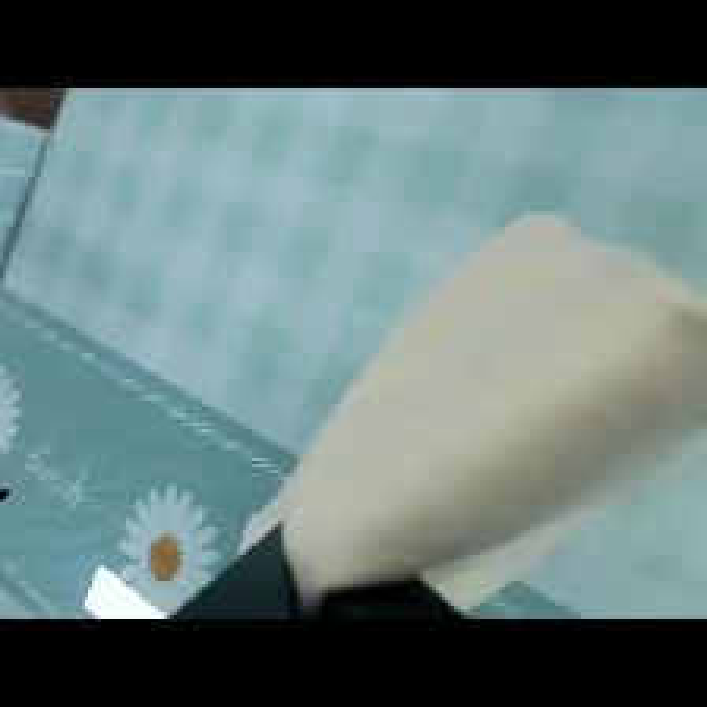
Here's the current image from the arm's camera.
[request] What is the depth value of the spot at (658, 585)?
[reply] It's about 40.2 cm away.
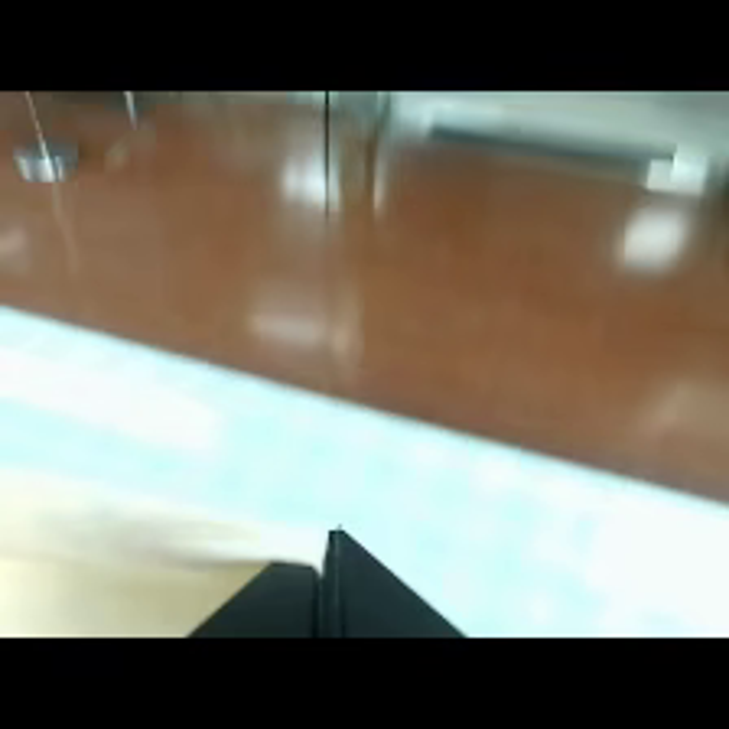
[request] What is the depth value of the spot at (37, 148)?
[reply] It's about 135.5 cm away.
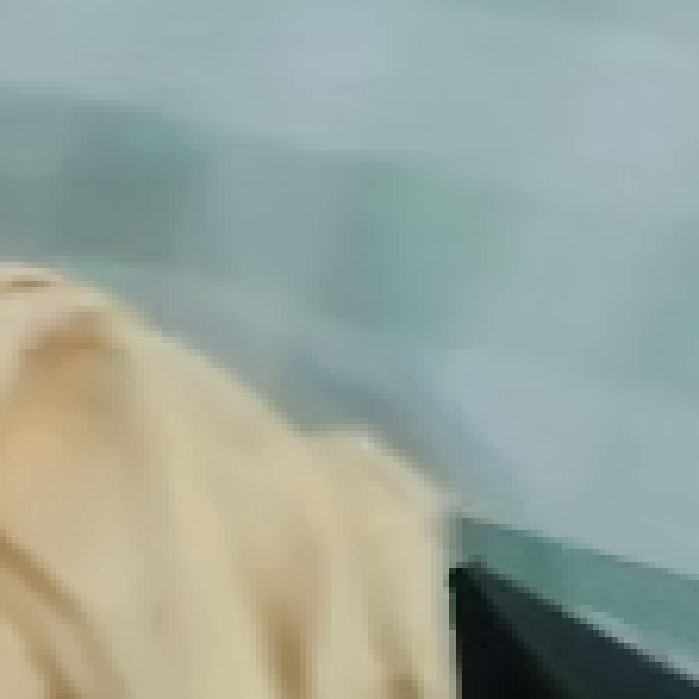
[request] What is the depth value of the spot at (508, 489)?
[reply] It's about 35.3 cm away.
